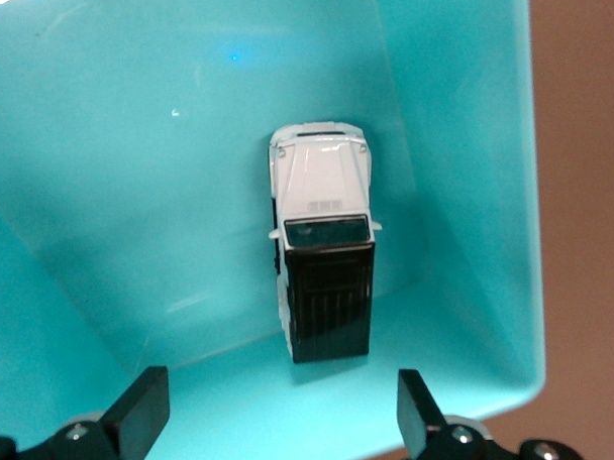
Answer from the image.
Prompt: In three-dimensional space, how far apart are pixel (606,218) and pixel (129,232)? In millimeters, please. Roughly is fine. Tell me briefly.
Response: Roughly 310 mm in a straight line.

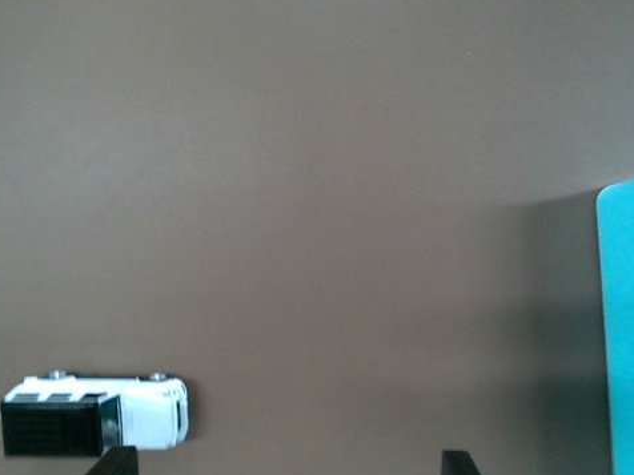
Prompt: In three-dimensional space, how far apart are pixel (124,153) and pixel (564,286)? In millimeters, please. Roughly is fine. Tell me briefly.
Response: Roughly 342 mm in a straight line.

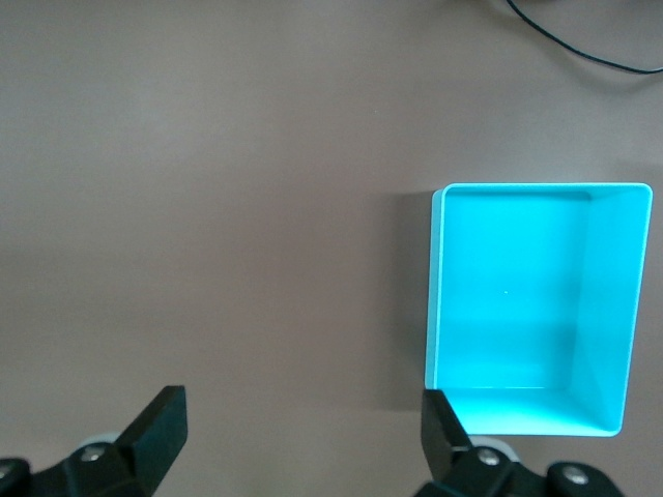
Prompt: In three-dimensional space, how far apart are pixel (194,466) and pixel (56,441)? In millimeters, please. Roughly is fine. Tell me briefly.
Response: Roughly 229 mm in a straight line.

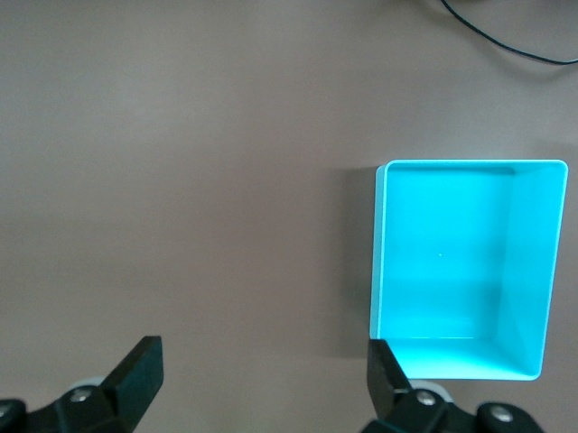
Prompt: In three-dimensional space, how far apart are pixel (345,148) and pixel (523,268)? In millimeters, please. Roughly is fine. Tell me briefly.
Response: Roughly 338 mm in a straight line.

